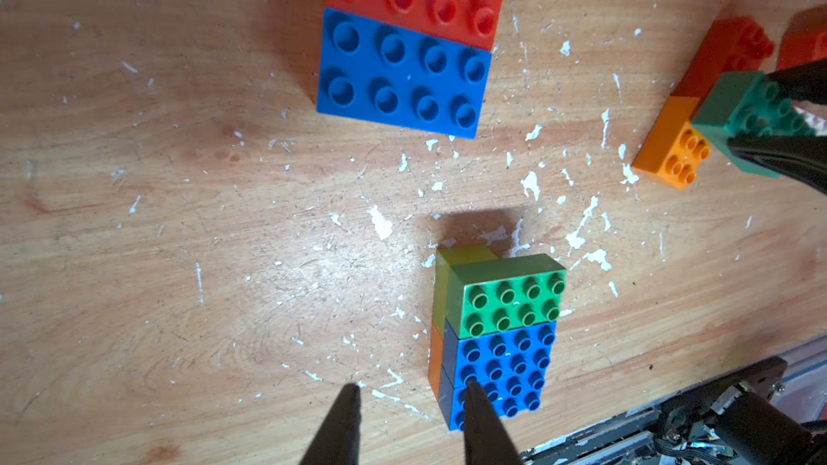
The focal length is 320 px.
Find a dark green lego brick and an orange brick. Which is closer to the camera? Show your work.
Dark green lego brick: pixel (504, 294), depth ≈ 17.1 cm
Orange brick: pixel (674, 150), depth ≈ 20.5 cm
Depths: 17.1 < 20.5
Closer: dark green lego brick
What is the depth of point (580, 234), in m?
0.229
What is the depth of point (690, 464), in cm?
41.4
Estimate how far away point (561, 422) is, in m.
0.299
